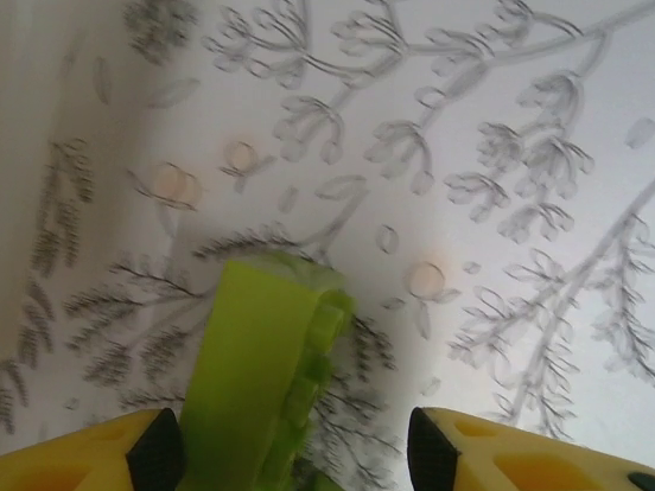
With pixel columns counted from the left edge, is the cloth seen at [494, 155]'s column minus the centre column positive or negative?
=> positive
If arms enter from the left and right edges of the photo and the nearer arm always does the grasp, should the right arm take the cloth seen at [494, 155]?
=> yes
